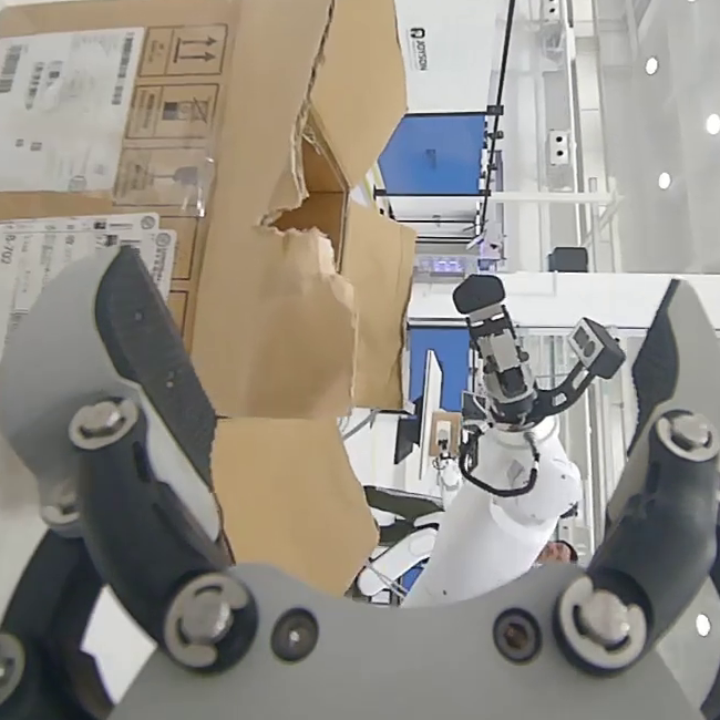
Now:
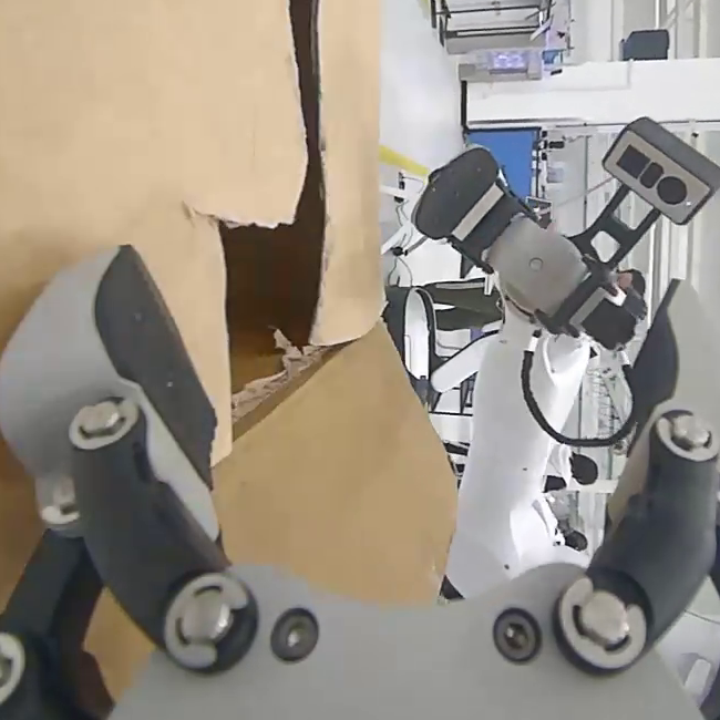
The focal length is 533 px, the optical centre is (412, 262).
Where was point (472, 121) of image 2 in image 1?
[413, 317]
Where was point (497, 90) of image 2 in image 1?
[437, 290]
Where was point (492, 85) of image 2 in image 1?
[432, 286]
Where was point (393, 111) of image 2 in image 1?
hidden
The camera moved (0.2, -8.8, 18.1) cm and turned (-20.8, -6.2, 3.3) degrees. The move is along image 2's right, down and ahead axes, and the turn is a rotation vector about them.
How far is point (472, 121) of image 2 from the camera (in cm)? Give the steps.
Match in image 1: (413, 317)
Lens distortion: small
Without the rotation = (413, 317) rotated by (20.8, 6.2, -3.3) degrees = (470, 118)
Shift in y = 118 - 121 = -3 px, too small to triangulate
Estimated depth ≈ 701.5 cm
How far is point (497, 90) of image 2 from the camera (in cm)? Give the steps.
Match in image 1: (437, 290)
Lens distortion: small
Without the rotation = (437, 290) rotated by (20.8, 6.2, -3.3) degrees = (494, 87)
Shift in x = 494 - 497 = -3 px, too small to triangulate
Estimated depth ≈ 680.7 cm
